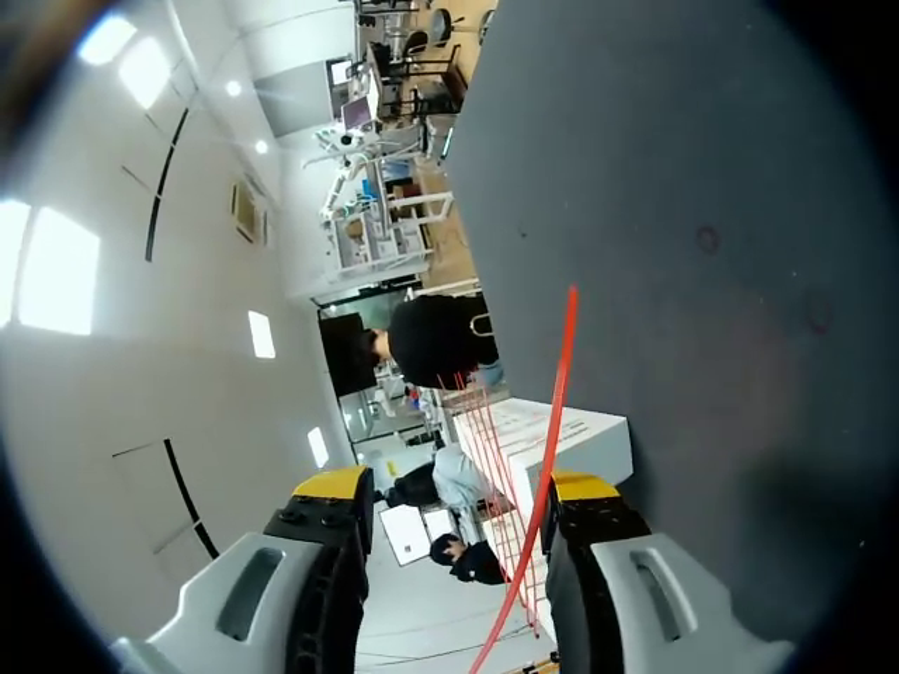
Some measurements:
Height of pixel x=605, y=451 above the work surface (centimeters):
3.0
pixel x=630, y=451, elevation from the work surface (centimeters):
0.0
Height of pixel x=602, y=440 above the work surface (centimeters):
3.3
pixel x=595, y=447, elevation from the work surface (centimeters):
4.1
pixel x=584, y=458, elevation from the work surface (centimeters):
5.4
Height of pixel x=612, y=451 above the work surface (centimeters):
2.2
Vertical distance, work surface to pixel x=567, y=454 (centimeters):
7.0
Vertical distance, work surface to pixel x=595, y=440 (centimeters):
4.0
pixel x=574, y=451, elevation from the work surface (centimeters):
6.3
